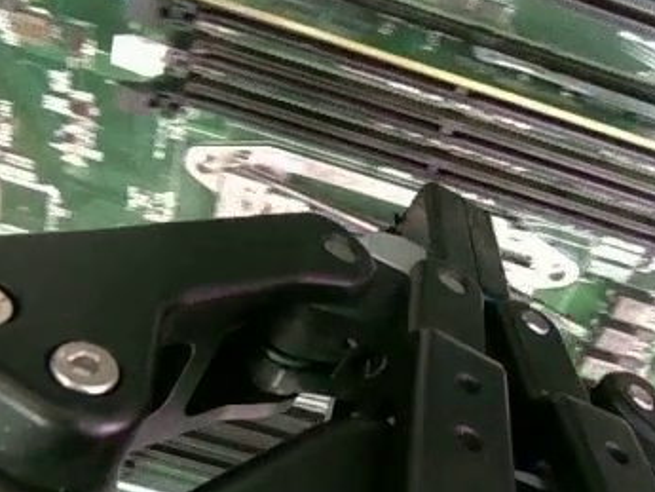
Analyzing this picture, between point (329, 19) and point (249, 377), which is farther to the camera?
point (329, 19)

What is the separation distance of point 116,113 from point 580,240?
120 millimetres

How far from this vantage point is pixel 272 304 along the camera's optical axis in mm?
102

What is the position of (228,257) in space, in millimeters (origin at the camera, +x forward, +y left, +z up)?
(100, 13, -2)

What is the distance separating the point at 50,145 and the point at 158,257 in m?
0.119

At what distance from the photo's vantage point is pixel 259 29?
169 mm

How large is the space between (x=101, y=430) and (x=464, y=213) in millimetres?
94

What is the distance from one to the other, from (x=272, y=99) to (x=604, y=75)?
0.076 m

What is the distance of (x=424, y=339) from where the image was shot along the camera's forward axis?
0.095 meters

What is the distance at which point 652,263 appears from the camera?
0.189m

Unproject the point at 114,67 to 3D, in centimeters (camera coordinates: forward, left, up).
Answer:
(18.5, 5.0, 4.2)

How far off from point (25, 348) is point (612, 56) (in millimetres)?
139

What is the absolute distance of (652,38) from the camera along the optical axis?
0.525ft

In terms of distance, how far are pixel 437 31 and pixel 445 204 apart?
40 mm

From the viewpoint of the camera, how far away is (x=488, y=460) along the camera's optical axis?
7.9 centimetres

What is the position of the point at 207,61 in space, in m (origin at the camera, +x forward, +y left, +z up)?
(0.175, 0.027, 0.042)

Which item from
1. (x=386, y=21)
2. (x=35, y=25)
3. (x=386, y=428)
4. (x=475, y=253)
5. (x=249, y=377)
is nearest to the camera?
(x=386, y=428)

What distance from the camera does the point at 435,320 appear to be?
10.4 centimetres

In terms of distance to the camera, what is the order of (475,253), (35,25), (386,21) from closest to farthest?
(475,253) → (386,21) → (35,25)

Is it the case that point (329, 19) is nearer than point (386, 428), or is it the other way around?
point (386, 428)

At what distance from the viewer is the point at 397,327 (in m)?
0.107

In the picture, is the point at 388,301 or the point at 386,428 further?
the point at 388,301

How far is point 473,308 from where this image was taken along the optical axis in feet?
0.369
